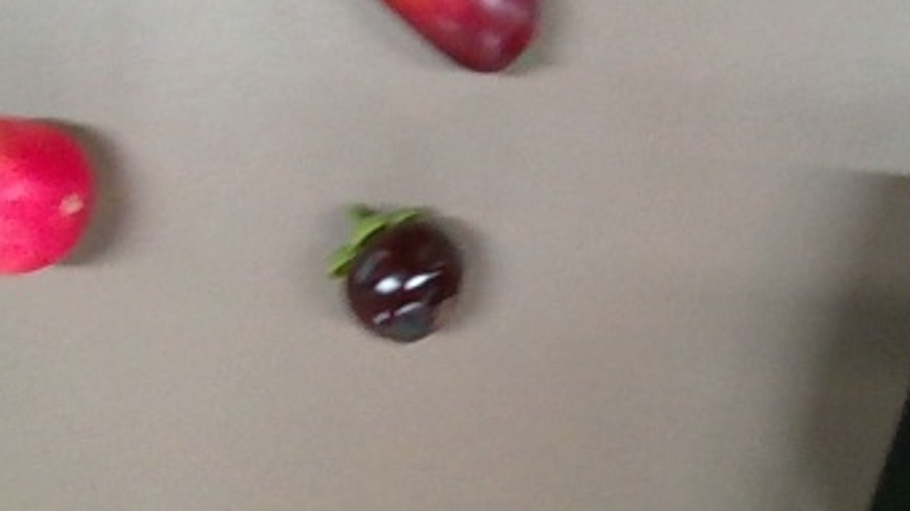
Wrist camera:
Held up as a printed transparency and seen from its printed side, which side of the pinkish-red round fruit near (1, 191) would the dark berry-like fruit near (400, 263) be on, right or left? right
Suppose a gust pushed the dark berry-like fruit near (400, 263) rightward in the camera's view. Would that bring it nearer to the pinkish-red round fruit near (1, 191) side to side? no
